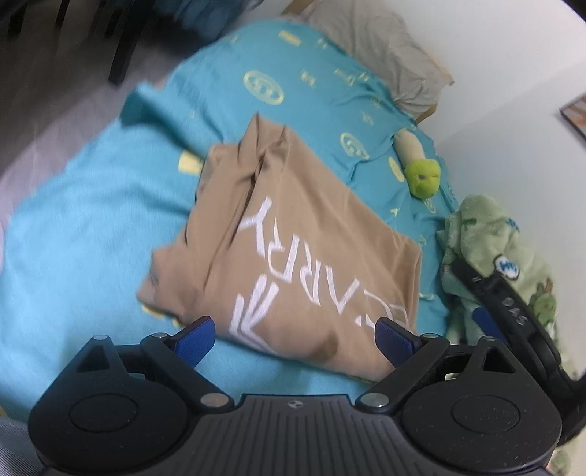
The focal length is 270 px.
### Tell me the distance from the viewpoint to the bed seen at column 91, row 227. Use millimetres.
It's 164 mm away.

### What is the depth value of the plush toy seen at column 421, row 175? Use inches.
It's about 24.3 in away.

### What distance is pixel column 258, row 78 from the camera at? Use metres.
0.387 m or so.

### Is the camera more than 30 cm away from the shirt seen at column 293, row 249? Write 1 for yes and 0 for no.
0

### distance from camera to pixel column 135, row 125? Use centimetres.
Depth: 21.7 cm.

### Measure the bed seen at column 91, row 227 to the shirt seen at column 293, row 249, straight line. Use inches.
Roughly 6.2 in in a straight line.

